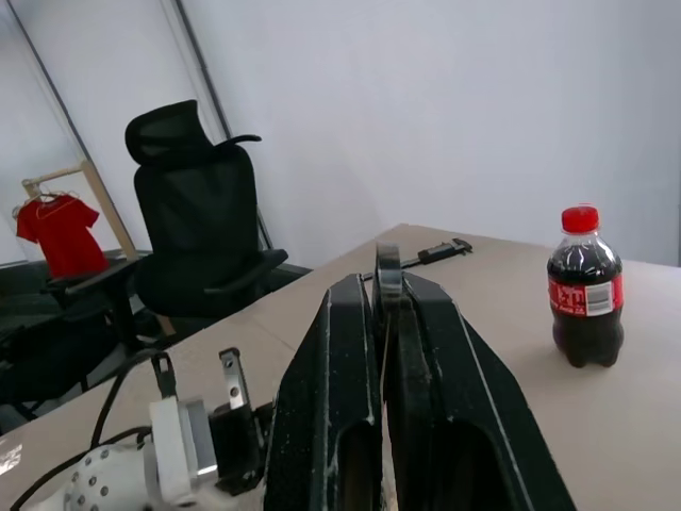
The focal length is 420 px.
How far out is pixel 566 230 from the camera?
37.2 centimetres

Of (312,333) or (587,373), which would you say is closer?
(312,333)

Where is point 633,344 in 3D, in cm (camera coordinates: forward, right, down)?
(40.8, 29.3, 9.0)

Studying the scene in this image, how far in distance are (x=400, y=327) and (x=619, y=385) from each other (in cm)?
40.0

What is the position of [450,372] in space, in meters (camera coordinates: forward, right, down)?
(0.062, 0.017, 0.017)

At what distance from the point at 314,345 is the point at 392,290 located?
1.7 cm

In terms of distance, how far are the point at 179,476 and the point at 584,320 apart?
1.136ft

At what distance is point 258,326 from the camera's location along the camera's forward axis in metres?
0.66

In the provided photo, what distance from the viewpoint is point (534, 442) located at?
2.21 inches

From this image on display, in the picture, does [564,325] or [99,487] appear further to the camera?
[564,325]

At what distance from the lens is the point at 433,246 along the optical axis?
737 millimetres

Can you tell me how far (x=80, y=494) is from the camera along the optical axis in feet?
0.87

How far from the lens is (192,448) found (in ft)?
0.84

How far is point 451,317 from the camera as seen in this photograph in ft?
0.24

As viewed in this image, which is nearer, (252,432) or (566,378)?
(252,432)

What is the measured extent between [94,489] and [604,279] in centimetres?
41.4

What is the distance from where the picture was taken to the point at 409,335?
69 mm
